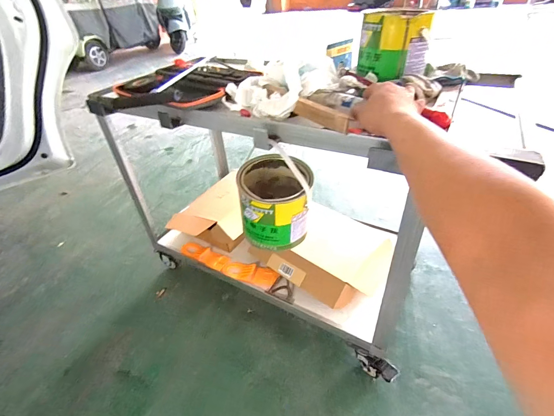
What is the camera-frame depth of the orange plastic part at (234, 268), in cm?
104.3
